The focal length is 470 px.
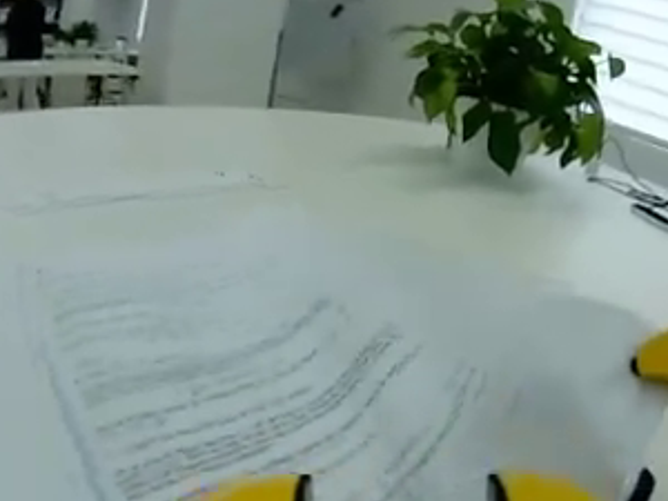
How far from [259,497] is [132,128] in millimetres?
741

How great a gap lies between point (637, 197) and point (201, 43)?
2408mm

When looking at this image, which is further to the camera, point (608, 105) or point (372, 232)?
point (608, 105)

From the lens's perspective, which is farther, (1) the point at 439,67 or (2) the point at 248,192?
(1) the point at 439,67

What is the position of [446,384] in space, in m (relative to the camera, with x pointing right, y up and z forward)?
(0.052, -0.063, 0.210)

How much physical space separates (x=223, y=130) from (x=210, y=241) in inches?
20.15

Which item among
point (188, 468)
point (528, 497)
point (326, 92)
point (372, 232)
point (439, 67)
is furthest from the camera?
point (326, 92)

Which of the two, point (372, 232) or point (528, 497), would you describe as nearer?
point (528, 497)

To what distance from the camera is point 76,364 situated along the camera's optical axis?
182 mm

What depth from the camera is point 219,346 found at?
0.215m

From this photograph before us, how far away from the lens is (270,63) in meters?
2.862

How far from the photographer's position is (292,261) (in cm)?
31.6

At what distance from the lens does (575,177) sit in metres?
1.010

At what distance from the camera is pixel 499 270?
379 millimetres

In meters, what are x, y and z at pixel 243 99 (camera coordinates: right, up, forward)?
(-0.592, 0.958, 2.844)

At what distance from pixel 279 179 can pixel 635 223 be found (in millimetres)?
591

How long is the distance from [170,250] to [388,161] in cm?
49.2

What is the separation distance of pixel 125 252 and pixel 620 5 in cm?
252.0

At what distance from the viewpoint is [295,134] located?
2.739ft

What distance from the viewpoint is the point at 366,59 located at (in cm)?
310.0

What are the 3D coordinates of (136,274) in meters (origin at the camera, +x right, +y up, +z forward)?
(-0.118, -0.014, 0.262)

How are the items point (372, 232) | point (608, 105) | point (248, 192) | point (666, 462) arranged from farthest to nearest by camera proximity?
point (608, 105)
point (248, 192)
point (372, 232)
point (666, 462)

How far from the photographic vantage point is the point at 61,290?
0.231 meters
